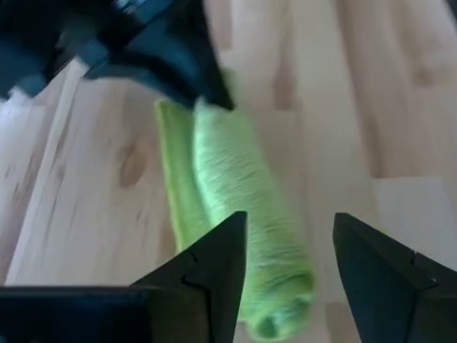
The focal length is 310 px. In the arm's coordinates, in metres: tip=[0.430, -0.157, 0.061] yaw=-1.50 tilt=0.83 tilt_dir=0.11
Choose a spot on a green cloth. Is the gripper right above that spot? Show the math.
Green cloth: at (222, 182)
Spot straight below the gripper: (294, 253)
Gap right in the image ≈ -0.036 m
Gap up in the image ≈ 0.038 m
Image right, in the arm's axes = (cos(yaw), sin(yaw)) = (cos(-1.50), sin(-1.50)) = (0.071, -0.997)
Image up, in the arm's axes = (-sin(yaw), cos(yaw)) = (0.997, 0.071)
Move = gap right * image right + gap up * image up = -0.036 * (0.071, -0.997) + 0.038 * (0.997, 0.071) = (0.035, 0.039) m
Goal = tip + move = (0.430, -0.157) + (0.035, 0.039) = (0.465, -0.118) m
Length of the move = sqrt(0.035^2 + 0.039^2) = 0.052 m
Lined up (within 0.02 m)? 0.052 >= 0.02, so no
